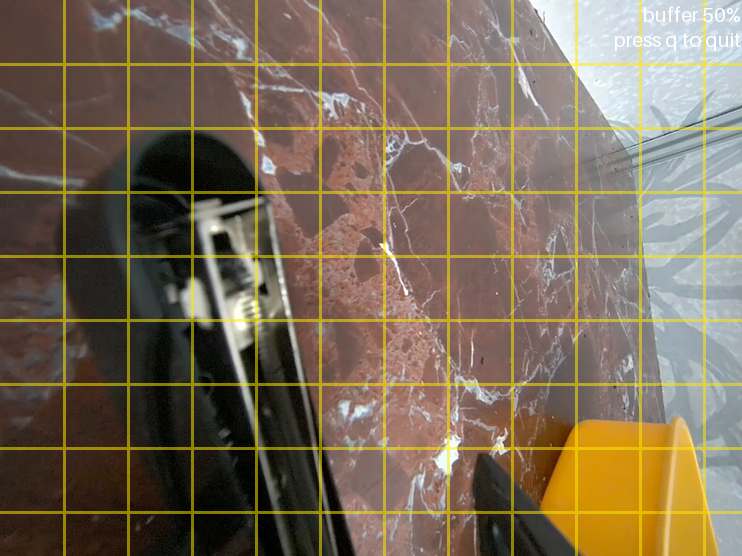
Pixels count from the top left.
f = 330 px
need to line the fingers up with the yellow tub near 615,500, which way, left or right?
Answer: right
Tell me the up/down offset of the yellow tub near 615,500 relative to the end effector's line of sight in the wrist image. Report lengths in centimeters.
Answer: 9.9 cm down
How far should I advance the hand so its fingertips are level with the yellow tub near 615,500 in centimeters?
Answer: 5.3 cm
